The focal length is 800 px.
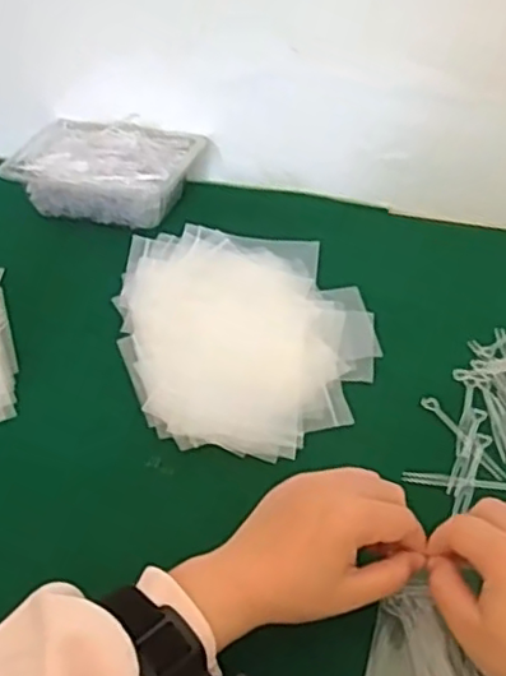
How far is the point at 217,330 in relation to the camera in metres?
0.63

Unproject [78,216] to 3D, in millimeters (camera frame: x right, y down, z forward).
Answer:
(-171, -117, 793)

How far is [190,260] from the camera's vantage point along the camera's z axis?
68.4 cm

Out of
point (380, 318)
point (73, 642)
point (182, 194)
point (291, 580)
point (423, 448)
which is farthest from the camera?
point (182, 194)

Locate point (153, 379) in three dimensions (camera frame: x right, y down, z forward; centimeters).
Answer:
(-7.3, 3.1, 58.5)

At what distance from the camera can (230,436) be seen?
562mm

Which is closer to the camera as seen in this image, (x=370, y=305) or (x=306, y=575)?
(x=306, y=575)

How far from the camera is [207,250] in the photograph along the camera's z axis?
69.3 cm

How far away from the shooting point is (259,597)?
40.2cm

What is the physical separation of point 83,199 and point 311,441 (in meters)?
0.36

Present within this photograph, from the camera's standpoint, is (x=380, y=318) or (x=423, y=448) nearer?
(x=423, y=448)

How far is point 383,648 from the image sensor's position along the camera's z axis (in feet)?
1.42

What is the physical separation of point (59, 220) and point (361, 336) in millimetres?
333

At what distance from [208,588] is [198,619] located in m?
0.02

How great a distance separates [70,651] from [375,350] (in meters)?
0.37

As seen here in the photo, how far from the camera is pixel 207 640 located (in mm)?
389

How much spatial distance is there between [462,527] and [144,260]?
1.247 ft

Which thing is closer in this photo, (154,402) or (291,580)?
(291,580)

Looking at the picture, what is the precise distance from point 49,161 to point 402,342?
38.9 centimetres

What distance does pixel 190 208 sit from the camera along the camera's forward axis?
79.2 cm

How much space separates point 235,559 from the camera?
1.379 feet

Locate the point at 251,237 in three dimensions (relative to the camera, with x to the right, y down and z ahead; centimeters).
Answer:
(-0.2, -8.7, 72.6)

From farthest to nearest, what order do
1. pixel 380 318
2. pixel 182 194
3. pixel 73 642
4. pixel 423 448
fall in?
pixel 182 194 → pixel 380 318 → pixel 423 448 → pixel 73 642
